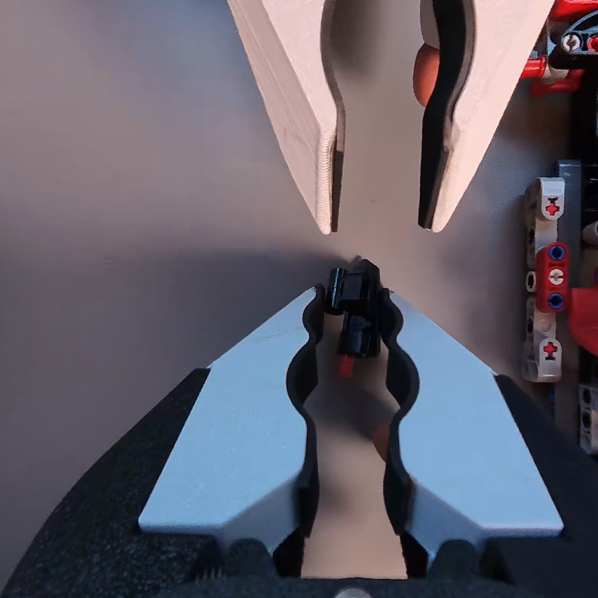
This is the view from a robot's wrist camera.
The distance between the lens and the grey table at pixel (93,171) is 17.7 cm.
Pixel (302,482) appears at a camera distance of 6.8 cm.
The distance separating the grey table at pixel (93,171) and pixel (502,455) is roughly 17.7 cm.
The depth of pixel (586,318) exceeds that of pixel (502,455) by 5.1 cm.
